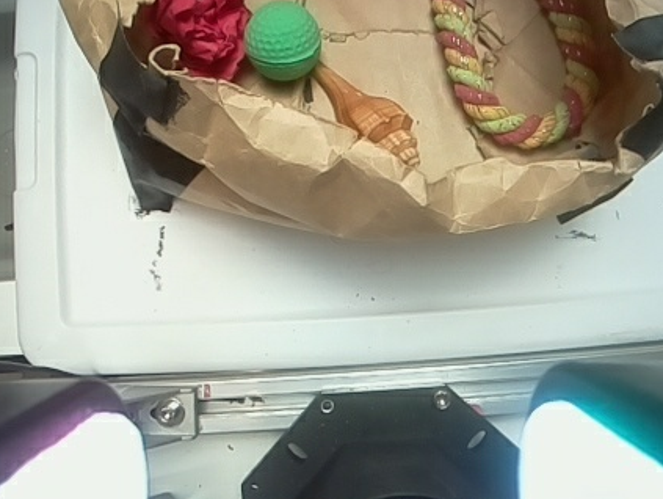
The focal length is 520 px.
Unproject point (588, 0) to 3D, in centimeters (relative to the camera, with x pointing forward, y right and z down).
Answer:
(27.5, 14.3, -13.7)

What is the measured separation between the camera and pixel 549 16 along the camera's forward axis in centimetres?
29.3

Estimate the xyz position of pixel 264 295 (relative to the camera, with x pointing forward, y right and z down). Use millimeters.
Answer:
(291, -38, 26)

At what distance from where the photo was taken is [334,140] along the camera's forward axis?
18.0cm

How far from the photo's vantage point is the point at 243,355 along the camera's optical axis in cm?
29.0

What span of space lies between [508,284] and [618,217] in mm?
75

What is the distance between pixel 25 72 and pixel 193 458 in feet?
0.817

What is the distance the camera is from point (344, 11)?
0.300 m

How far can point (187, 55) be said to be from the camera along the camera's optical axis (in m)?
0.260

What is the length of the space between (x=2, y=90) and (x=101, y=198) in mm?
110

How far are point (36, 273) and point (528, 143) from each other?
287mm

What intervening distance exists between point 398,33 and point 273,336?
190 mm

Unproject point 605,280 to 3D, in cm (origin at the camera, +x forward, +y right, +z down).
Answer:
(29.2, 15.5, 1.8)

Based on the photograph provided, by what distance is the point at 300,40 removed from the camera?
259 millimetres

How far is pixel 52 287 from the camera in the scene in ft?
0.954

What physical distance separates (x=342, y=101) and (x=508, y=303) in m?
0.145

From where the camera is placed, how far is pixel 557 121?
10.96 inches

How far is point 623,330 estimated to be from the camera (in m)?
0.290
